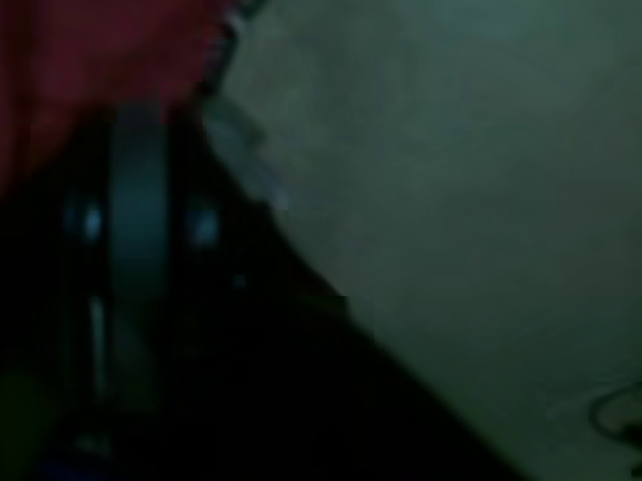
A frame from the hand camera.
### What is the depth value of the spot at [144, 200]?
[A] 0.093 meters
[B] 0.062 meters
[A]

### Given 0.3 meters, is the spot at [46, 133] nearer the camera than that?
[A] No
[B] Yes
[B]

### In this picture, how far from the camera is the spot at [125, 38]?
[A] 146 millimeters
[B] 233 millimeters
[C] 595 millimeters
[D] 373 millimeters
[A]

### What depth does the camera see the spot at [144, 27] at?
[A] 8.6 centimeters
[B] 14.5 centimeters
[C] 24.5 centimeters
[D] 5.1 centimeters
[B]

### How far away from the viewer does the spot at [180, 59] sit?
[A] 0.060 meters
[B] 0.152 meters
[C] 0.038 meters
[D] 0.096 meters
[B]

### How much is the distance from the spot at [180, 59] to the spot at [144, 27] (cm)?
1.1 centimeters

